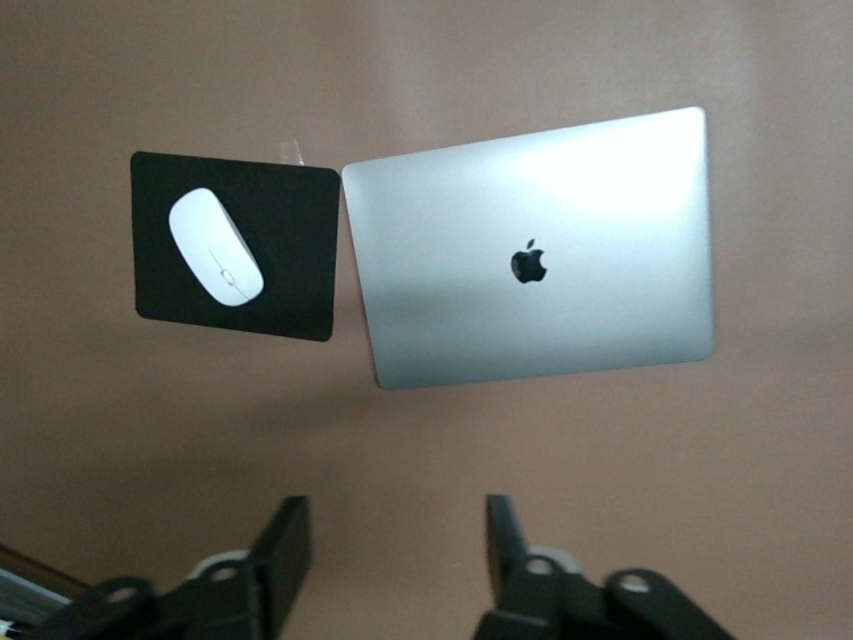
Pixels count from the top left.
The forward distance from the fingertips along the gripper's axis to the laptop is 29cm.
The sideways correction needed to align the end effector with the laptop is 11cm to the right.
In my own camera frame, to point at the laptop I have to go up.
